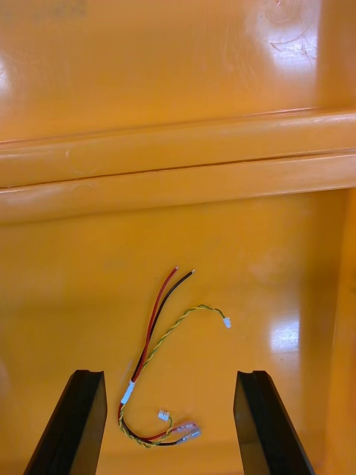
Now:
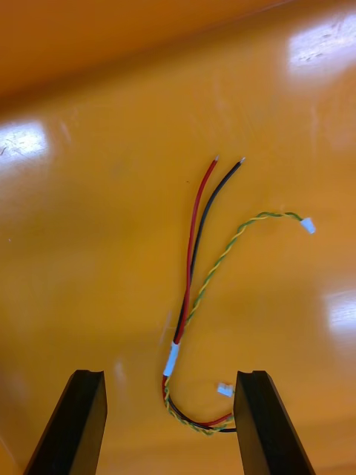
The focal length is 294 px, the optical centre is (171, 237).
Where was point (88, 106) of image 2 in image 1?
[95, 224]
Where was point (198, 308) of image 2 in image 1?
[151, 359]
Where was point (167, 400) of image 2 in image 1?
[120, 420]
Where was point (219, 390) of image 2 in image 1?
[159, 415]
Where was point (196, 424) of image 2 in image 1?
[140, 438]
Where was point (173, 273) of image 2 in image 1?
[137, 334]
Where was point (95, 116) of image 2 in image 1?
[99, 231]
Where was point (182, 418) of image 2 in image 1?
[129, 434]
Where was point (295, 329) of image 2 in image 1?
[216, 378]
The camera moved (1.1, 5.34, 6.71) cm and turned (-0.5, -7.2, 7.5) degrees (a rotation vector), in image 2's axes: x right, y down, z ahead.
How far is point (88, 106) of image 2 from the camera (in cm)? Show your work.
Same point in image 1: (95, 224)
Lens distortion: small
With the camera's turn undone = (95, 224) rotated by (0.5, 7.2, -7.5) degrees = (132, 229)
Parallax in y = 229 - 106 = 123 px
Pixels from centre = 229 - 237 = -8 px
Depth = (focal length * move down - pixels from centre * move ahead) / parallax = (294 * 5.34 - (-8) * 6.71) / 123 = (1569.96 - (-53.68)) / 123 = 1623.64 / 123 = 13.2 cm
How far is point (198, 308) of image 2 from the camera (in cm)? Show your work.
Same point in image 1: (151, 359)
Lens distortion: small
With the camera's turn undone = (151, 359) rotated by (0.5, 7.2, -7.5) degrees = (204, 355)
Parallax in y = 355 - 308 = 47 px
Pixels from centre = 355 - 237 = 118 px
Depth = (focal length * move down - pixels from centre * move ahead) / parallax = (294 * 5.34 - 118 * 6.71) / 47 = (1569.96 - 791.78) / 47 = 778.18 / 47 = 16.6 cm
